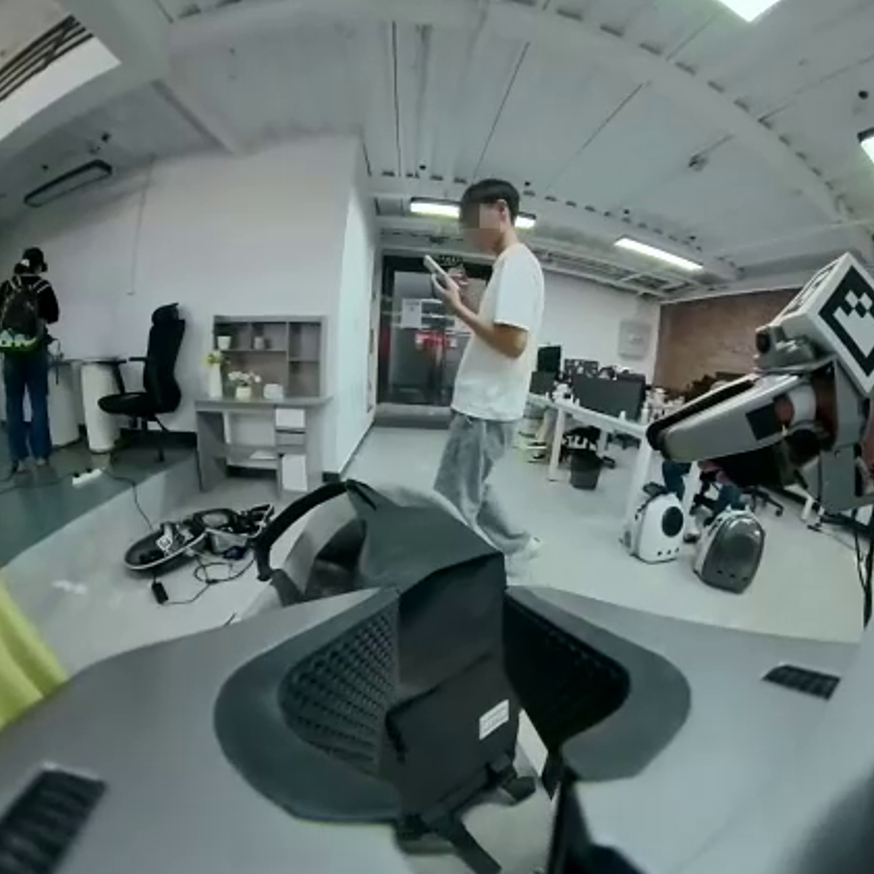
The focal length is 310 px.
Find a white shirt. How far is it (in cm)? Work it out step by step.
Position in the image: (493, 380)
Edges: (485, 419), (521, 246)
Size in the image = sqrt((521 - 485)**2 + (419 - 246)**2) = 177 px
Real size ~ 58.3 cm
Distance from the camera = focal length * real size / size in the image = 310 * 58.3 / 177 = 102.1 cm
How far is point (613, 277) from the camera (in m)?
4.425
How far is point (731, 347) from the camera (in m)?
3.530
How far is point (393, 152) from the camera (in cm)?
216.0
